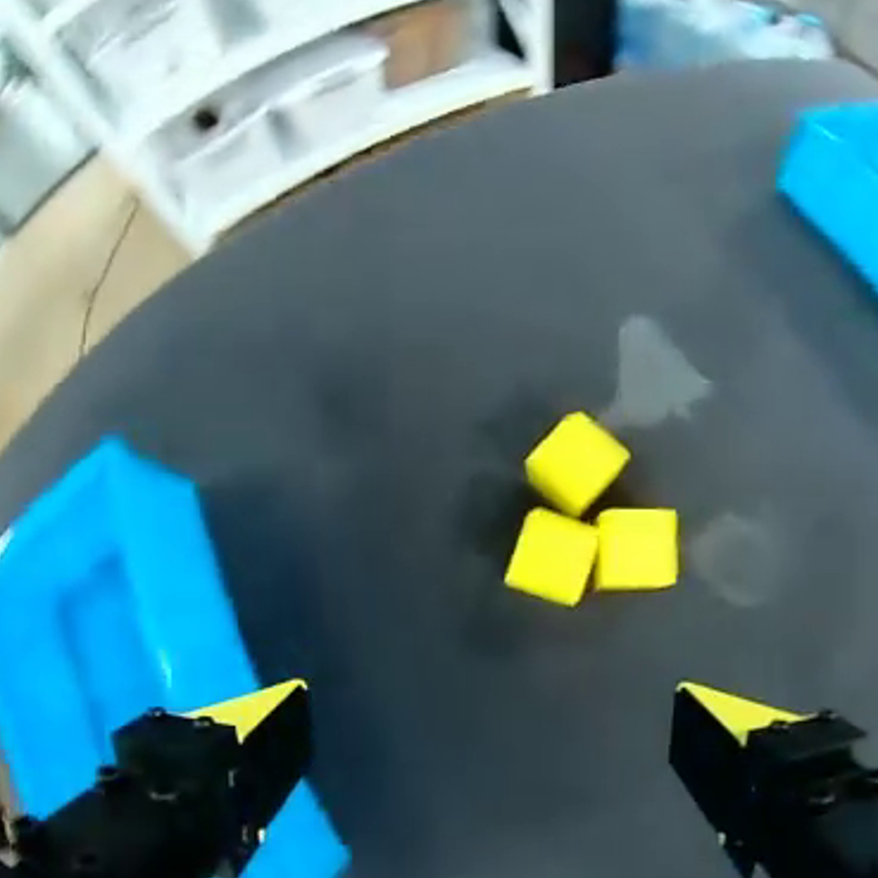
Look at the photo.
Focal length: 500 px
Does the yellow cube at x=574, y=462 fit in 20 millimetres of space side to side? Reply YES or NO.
NO
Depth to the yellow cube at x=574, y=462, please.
about 204 millimetres
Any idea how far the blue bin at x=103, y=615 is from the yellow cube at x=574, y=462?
about 286 millimetres
